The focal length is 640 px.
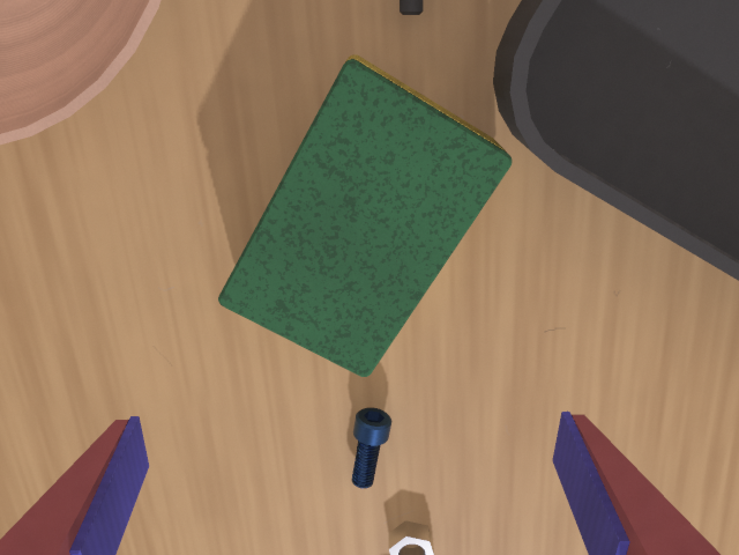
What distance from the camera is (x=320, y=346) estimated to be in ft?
0.761

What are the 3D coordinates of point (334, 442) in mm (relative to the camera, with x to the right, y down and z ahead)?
(-16, 73, 285)

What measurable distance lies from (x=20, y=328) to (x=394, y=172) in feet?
0.564

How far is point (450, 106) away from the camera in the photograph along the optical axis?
22.9 centimetres

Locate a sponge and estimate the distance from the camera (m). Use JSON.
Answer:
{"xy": [364, 219], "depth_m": 0.214}

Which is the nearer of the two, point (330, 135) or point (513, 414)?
point (330, 135)

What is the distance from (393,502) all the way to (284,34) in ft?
0.678

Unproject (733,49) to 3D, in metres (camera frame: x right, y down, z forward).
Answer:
(0.124, -0.078, 0.218)

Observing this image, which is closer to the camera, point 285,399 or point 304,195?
point 304,195

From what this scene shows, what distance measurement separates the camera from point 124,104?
0.755ft

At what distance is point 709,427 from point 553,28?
0.603 feet

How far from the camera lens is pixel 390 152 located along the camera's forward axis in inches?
8.07

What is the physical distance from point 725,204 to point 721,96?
0.131ft

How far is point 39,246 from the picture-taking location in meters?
0.251

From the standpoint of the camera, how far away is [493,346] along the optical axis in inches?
10.46

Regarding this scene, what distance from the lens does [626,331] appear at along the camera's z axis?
263mm

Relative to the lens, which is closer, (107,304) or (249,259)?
(249,259)

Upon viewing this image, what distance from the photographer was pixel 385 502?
0.297 m

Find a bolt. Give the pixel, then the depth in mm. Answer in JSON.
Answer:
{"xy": [368, 443], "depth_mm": 266}

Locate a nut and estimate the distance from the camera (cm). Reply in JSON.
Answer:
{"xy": [410, 537], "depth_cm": 29.2}
